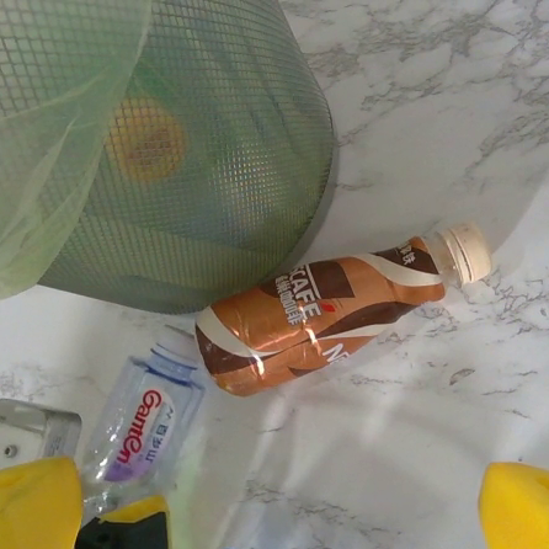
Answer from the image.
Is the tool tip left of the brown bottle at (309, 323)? yep
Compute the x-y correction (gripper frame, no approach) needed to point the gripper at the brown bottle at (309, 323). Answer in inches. right: 0.6 in; down: 1.8 in
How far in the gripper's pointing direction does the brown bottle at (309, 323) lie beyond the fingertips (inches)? 6.2 in
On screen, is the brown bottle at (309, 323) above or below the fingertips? above
